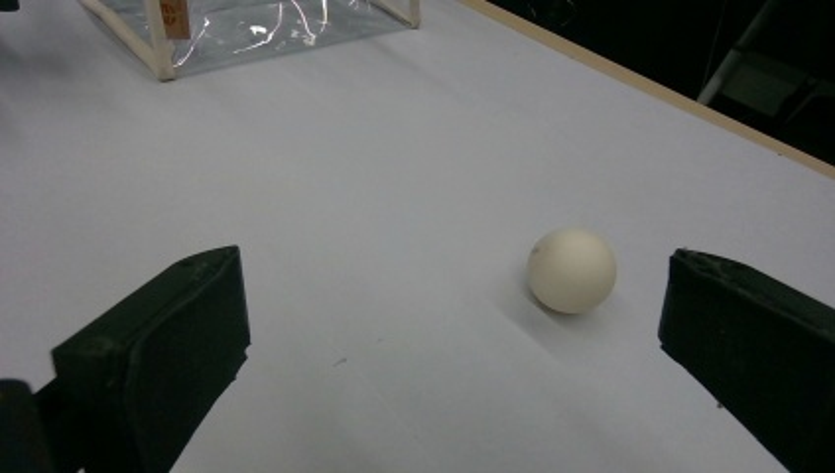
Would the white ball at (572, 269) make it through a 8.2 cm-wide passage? Yep
